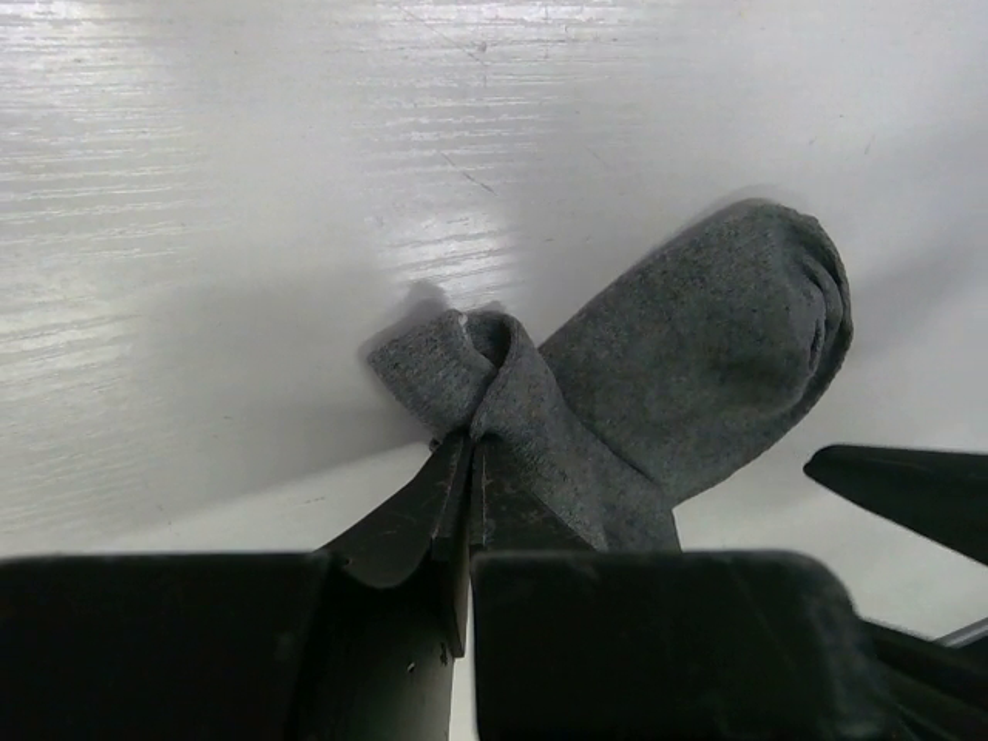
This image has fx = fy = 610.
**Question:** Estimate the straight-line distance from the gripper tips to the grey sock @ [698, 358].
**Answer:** It measures 0.070 m.

